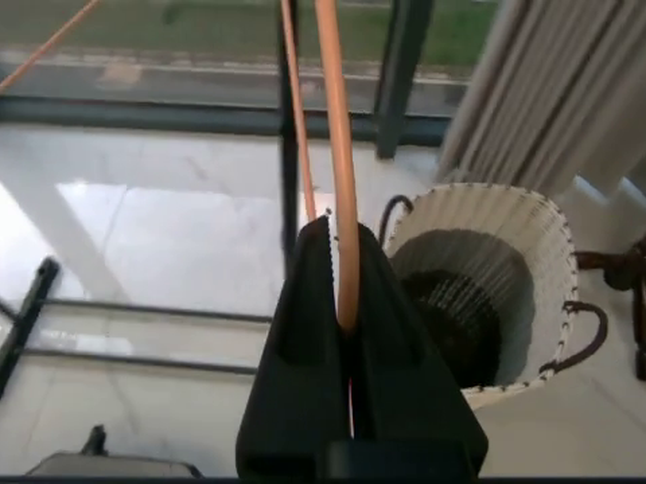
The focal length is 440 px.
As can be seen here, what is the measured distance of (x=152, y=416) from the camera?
1.05 m

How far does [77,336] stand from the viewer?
1.14 metres

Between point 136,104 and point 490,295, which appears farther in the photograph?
point 136,104

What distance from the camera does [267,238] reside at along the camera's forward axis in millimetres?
1370

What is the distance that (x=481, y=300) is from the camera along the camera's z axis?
111.5cm

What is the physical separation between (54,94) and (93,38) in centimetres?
32.9

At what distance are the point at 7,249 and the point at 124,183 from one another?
1.343ft

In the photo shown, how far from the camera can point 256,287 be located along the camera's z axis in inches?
50.15

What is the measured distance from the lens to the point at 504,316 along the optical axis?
1046 mm

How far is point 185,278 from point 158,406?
0.37 meters

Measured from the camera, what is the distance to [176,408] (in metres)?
1.06

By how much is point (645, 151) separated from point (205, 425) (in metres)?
1.49

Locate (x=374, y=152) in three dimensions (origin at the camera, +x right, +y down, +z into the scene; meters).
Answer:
(0.188, -0.326, 1.598)

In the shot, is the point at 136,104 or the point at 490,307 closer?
the point at 490,307

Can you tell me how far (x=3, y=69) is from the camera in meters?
1.45

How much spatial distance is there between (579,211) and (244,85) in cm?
121.3

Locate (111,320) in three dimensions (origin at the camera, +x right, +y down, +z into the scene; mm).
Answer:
(-591, 220, 1174)

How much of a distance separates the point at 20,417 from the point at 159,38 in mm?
1163

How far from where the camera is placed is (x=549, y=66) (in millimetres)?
1117

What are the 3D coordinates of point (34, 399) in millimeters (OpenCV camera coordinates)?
(-728, 400, 1042)

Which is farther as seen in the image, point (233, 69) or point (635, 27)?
point (233, 69)
